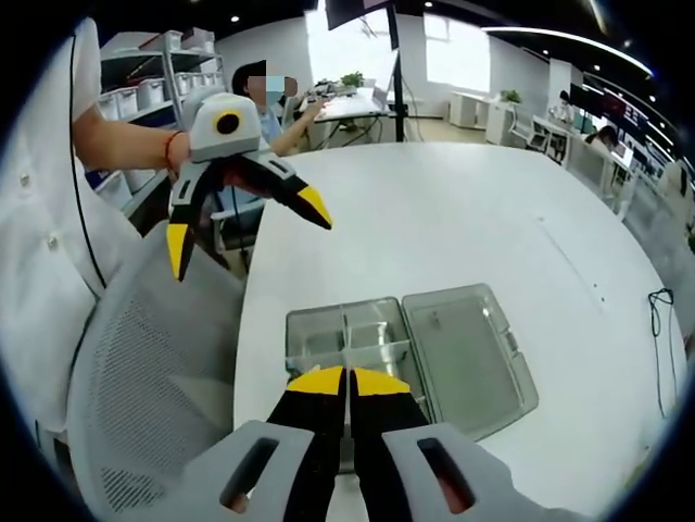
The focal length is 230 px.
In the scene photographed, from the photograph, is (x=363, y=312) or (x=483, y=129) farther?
(x=483, y=129)

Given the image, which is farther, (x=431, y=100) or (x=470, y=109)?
(x=431, y=100)

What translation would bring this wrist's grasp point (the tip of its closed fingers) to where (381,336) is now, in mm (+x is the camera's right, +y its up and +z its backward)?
(33, -17, -118)

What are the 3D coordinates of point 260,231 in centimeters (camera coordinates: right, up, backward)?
(-16.6, 6.5, -40.5)

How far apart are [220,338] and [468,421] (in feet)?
0.973

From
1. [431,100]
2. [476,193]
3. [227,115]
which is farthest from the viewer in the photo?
[431,100]

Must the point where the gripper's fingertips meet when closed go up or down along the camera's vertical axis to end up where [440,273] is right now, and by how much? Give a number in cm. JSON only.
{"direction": "up", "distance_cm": 5.1}

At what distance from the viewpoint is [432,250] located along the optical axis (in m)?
0.331

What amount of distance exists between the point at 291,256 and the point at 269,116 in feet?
2.866

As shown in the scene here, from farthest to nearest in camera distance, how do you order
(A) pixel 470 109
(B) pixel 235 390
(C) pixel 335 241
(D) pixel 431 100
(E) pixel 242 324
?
1. (D) pixel 431 100
2. (A) pixel 470 109
3. (C) pixel 335 241
4. (E) pixel 242 324
5. (B) pixel 235 390

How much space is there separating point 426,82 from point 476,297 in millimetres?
5101

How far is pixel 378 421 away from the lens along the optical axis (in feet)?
0.205

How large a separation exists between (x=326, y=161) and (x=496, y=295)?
54.8cm

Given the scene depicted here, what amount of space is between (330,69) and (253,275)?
15.554 ft

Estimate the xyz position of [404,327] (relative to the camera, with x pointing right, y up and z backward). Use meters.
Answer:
(0.055, -0.061, -0.214)

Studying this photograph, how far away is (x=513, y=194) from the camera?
440mm

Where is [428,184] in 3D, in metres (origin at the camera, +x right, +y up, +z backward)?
(0.179, 0.182, -0.472)

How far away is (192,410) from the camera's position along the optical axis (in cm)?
17.0

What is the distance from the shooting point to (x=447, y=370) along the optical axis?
18.7 centimetres

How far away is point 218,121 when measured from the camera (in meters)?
0.154

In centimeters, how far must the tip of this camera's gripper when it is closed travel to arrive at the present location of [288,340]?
10.1

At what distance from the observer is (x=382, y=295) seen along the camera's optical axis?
0.285 m

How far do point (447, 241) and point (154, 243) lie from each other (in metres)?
0.412

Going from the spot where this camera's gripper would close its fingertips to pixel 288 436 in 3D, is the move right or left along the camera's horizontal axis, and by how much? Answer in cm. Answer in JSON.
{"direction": "left", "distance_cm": 2.1}

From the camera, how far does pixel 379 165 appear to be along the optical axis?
55.4cm

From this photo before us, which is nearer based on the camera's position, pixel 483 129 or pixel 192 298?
pixel 192 298

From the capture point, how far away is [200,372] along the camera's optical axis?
208 millimetres
